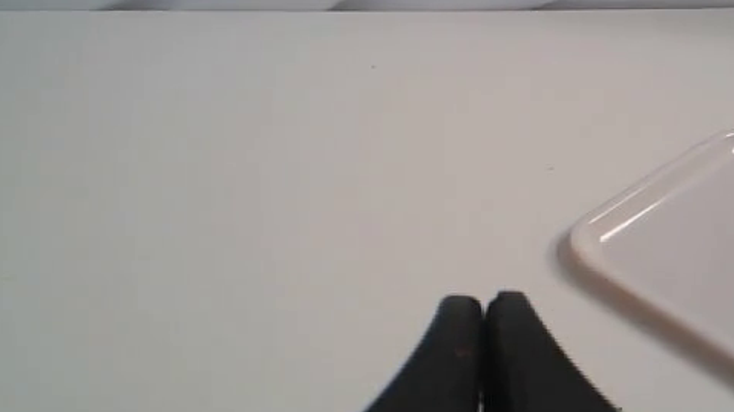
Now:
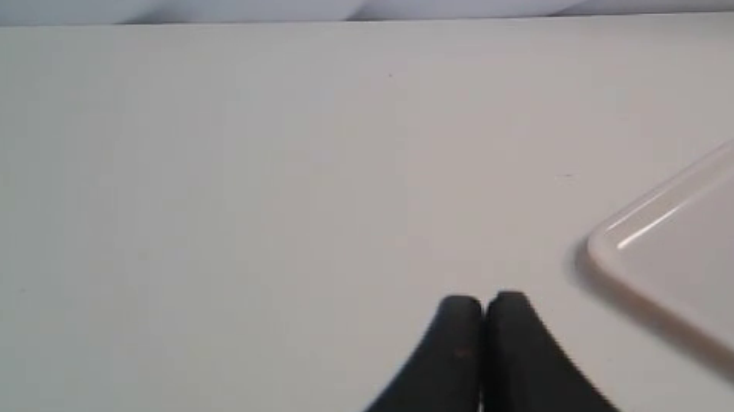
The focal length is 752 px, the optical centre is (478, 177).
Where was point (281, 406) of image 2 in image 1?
[261, 397]
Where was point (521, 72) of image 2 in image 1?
[506, 66]
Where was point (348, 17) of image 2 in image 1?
[333, 7]
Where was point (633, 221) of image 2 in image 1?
[616, 215]
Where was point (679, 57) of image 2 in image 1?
[663, 53]
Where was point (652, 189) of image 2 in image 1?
[635, 183]
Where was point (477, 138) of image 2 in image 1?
[461, 131]
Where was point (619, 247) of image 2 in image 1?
[601, 240]
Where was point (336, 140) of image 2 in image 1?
[319, 131]
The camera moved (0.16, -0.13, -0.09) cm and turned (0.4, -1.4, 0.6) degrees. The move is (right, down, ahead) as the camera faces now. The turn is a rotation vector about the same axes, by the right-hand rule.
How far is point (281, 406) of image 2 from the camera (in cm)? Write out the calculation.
In image 1: (261, 397)
Lens distortion: small
Without the rotation = (261, 397) rotated by (-0.4, 1.4, -0.6) degrees = (283, 403)
Disparity in y = 403 - 406 = -3 px, too small to triangulate
Estimated depth ≈ 33.6 cm
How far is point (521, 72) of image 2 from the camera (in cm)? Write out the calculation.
In image 1: (506, 66)
Lens distortion: small
Without the rotation = (506, 66) rotated by (-0.4, 1.4, -0.6) degrees = (523, 71)
Disparity in x = 523 - 521 = 2 px, too small to triangulate
Estimated depth ≈ 61.7 cm
